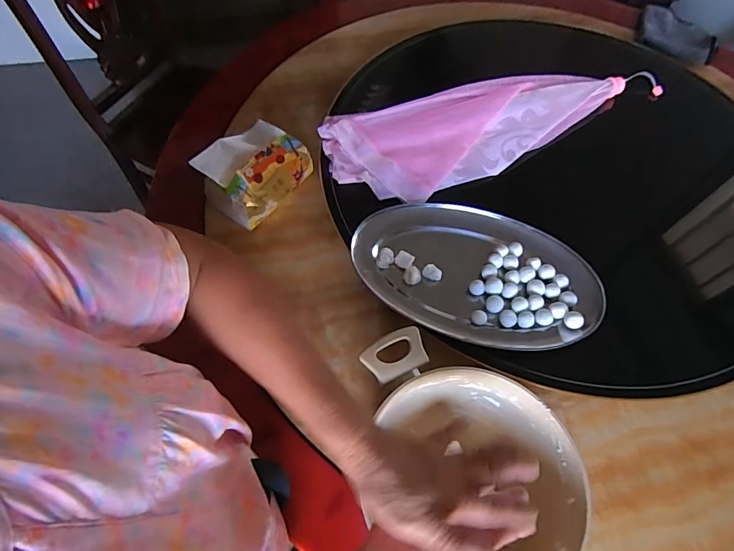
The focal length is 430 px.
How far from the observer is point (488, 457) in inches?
14.19

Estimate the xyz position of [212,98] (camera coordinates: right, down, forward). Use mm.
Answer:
(-300, -342, 846)

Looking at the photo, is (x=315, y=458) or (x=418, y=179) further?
(x=418, y=179)

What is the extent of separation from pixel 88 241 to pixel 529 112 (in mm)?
678

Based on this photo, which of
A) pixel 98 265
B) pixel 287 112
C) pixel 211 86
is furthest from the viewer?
pixel 211 86

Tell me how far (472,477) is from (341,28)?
92.0cm

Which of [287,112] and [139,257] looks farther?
[287,112]

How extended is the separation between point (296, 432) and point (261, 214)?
322mm

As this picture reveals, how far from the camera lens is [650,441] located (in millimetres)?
540

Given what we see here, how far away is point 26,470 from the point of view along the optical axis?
17.3 centimetres

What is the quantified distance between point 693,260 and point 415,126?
5.880ft

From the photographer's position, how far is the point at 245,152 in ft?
2.108

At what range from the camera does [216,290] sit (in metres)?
0.331

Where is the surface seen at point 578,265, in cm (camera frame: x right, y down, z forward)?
(28.1, -1.2, 58.6)

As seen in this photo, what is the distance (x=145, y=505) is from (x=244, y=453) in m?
0.142

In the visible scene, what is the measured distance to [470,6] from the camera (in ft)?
3.201

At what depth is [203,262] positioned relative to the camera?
0.336 metres

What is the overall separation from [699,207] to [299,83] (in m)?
1.791

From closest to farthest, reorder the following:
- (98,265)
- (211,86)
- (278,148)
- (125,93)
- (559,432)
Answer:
(98,265) → (559,432) → (278,148) → (211,86) → (125,93)

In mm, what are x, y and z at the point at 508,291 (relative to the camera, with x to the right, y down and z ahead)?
(185, 22, 574)

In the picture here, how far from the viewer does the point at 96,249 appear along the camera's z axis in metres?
0.251

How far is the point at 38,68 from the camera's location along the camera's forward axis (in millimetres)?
1923

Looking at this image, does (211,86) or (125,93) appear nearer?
(211,86)
